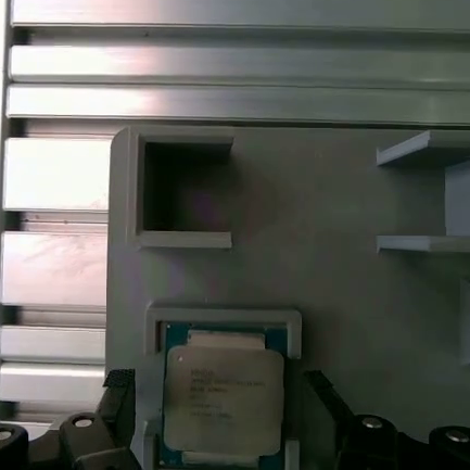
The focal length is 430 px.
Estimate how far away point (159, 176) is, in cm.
16.6
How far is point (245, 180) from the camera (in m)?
0.174
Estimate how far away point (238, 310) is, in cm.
16.0
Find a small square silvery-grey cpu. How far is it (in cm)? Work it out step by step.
Location: (223, 393)
Opposite edges: (165, 397), (282, 405)
Apparent span = sqrt((282 - 165)^2 + (405 - 397)^2) = 117 px
Real span: about 4.2 cm
Distance from the camera = focal length * real span / apparent span = 430 * 4.2 / 117 = 15.4 cm
